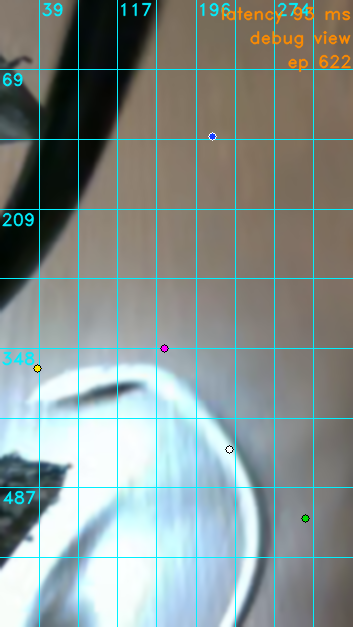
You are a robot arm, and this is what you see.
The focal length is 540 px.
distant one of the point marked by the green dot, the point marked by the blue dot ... point marked by the blue dot
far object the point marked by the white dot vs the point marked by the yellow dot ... point marked by the yellow dot
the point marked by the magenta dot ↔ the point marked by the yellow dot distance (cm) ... 5.0
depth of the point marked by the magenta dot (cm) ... 18.1
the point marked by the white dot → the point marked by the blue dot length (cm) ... 12.5
